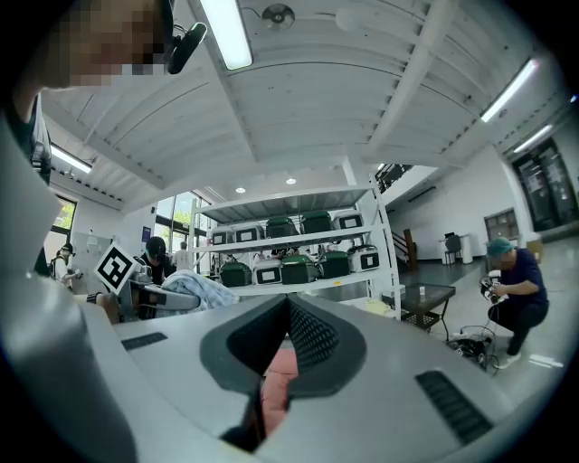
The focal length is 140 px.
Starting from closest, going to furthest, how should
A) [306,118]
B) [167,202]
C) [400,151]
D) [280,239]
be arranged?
[280,239] < [306,118] < [400,151] < [167,202]

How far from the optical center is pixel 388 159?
1.995 m

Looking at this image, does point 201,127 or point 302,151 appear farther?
point 302,151

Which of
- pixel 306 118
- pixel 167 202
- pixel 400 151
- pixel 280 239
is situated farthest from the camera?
pixel 167 202

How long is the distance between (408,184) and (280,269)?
438.6cm

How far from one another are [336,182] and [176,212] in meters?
5.909

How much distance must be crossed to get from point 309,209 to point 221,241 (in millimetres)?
1237

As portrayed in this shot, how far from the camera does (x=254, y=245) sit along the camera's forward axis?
135.8cm

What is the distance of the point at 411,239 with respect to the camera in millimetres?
3445

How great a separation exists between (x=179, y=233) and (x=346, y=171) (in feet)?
19.855

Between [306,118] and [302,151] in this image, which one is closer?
[306,118]

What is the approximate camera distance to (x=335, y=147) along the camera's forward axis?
6.890ft

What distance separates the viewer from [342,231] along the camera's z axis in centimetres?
129.9

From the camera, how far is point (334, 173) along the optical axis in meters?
4.154

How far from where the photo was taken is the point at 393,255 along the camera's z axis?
1.241 meters

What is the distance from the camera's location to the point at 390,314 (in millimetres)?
1137

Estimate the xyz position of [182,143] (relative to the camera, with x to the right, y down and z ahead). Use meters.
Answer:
(-1.703, -1.350, 1.571)

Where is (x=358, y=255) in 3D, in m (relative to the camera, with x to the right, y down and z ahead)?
(0.729, 0.278, 1.401)

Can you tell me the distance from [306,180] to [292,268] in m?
3.438

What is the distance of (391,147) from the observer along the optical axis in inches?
77.39

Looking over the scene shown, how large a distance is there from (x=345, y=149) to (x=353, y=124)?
0.453 metres

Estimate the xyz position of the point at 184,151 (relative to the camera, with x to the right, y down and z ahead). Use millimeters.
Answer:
(-1781, -1301, 1727)

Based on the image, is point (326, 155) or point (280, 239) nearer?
point (280, 239)
